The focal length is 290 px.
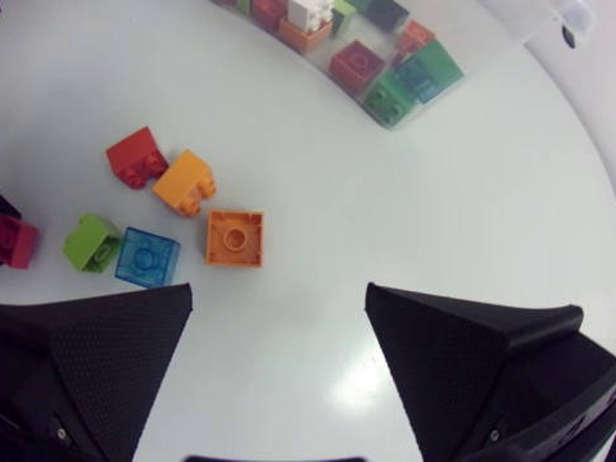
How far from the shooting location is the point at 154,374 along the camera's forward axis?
7.2cm

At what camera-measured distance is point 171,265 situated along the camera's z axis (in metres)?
0.158

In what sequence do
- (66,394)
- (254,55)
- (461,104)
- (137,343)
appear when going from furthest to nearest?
(461,104), (254,55), (137,343), (66,394)

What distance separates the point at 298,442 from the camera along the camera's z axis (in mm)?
168

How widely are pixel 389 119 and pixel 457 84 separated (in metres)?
0.074

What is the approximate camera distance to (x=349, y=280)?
19.3cm

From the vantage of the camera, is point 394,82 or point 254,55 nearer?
point 394,82

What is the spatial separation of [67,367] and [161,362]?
0.144ft

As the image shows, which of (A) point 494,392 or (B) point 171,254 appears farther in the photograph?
(B) point 171,254

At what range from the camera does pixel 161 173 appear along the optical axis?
173 mm

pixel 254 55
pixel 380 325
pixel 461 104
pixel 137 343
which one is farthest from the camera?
pixel 461 104

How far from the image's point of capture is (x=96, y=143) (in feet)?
0.558

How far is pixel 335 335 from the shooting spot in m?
0.185

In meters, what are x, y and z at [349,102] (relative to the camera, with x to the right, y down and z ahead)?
(0.035, -0.102, 0.215)

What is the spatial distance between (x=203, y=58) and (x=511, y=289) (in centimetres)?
34.1

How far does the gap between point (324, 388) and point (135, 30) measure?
0.341m

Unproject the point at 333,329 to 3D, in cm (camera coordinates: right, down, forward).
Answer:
(1.7, 6.5, 18.6)

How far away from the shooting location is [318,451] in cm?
16.9

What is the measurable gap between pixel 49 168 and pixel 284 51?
218 mm

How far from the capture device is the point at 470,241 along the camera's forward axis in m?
0.219

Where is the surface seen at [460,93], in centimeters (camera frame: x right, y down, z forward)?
(16.1, -13.9, 24.8)

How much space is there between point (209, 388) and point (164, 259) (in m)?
0.090

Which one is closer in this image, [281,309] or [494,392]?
[494,392]
